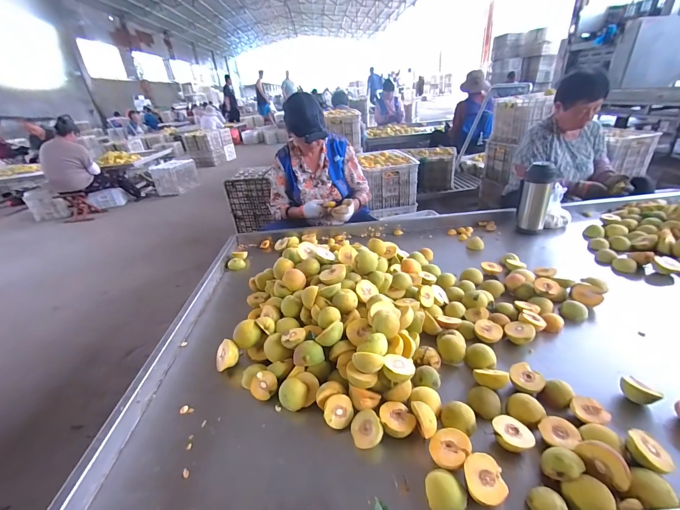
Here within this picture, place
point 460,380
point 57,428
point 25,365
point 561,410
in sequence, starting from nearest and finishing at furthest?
1. point 561,410
2. point 460,380
3. point 57,428
4. point 25,365

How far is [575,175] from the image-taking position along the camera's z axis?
1.343 meters

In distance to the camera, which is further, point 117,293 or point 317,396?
point 117,293

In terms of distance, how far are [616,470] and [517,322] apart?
0.329 meters

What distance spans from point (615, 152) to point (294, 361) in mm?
1914

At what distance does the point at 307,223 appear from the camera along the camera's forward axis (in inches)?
58.70

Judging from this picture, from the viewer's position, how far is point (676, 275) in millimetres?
836

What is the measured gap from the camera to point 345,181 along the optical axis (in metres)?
1.441

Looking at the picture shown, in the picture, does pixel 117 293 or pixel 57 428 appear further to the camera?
pixel 117 293

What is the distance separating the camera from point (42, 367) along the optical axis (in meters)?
1.288

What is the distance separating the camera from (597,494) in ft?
1.423

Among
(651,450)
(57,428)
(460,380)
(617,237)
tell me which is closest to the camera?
(651,450)

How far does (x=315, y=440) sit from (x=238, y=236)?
910mm

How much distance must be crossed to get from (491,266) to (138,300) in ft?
5.462

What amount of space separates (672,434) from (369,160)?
165.3cm

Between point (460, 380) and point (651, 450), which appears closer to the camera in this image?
point (651, 450)

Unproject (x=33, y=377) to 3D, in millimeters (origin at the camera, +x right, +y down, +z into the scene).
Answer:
(-1233, 494, 1249)

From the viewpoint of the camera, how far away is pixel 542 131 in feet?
4.479

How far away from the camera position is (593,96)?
46.42 inches

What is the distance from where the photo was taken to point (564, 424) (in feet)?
1.727

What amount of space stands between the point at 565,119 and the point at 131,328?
211.4cm

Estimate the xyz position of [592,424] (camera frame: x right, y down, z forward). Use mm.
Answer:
(417, 279, 513)

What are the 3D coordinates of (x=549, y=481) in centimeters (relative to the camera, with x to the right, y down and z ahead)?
(32.1, 34.7, 47.6)
